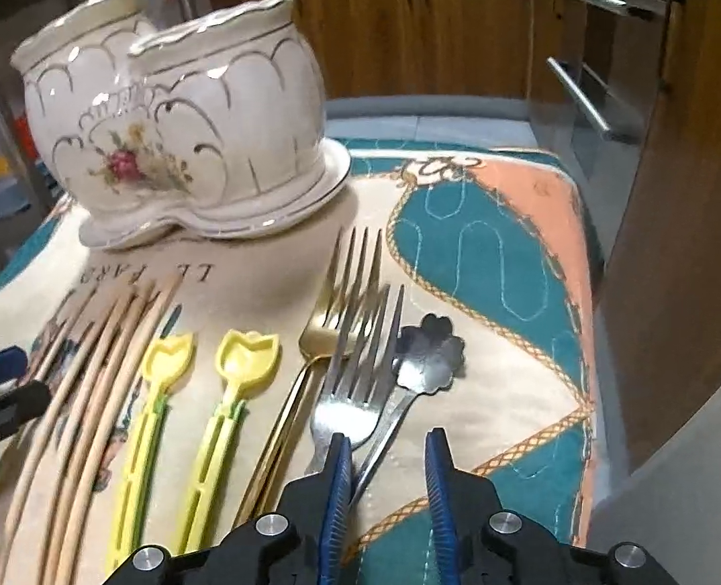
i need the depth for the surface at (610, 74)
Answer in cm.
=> I'd say 56 cm.
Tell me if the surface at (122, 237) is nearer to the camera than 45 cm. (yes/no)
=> Yes
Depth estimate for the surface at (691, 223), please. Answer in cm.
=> Maybe 35 cm.
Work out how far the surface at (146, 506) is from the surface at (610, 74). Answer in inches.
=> ~32 in
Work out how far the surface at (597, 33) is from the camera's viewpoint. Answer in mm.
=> Roughly 585 mm.
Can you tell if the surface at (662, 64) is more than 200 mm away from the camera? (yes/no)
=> Yes
